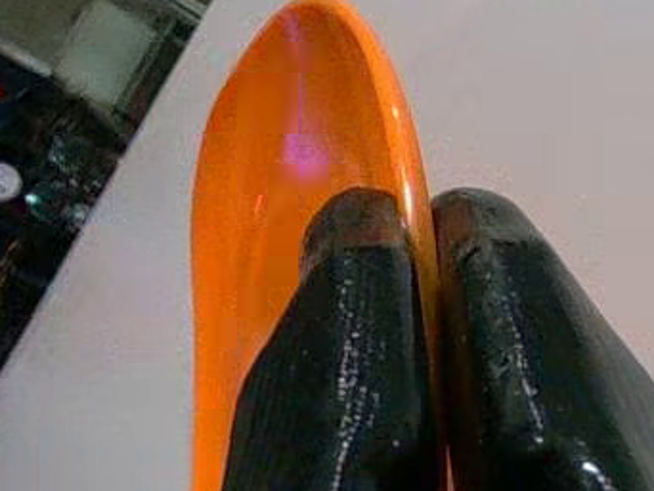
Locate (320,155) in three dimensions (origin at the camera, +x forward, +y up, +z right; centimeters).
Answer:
(19.2, 2.3, -0.2)

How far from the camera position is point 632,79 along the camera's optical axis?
0.640ft

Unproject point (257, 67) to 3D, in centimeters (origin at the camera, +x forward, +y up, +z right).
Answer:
(21.6, 5.1, -2.0)

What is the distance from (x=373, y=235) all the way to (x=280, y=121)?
0.14 metres

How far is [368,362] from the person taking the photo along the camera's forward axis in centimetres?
6.5

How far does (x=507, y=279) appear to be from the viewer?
0.07 m

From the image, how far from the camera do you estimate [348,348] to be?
66mm

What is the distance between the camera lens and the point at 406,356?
0.217ft

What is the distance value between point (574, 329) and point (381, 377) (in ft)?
0.06

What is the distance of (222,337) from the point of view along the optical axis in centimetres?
24.1

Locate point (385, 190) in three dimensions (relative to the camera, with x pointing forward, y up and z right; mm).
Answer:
(94, 7, 7)

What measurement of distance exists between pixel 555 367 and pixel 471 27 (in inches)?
8.98

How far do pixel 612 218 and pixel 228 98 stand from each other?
120 millimetres

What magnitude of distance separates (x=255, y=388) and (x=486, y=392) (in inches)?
0.78

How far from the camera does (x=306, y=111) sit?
197 mm

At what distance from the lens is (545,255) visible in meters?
0.08

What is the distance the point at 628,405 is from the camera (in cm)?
6.3
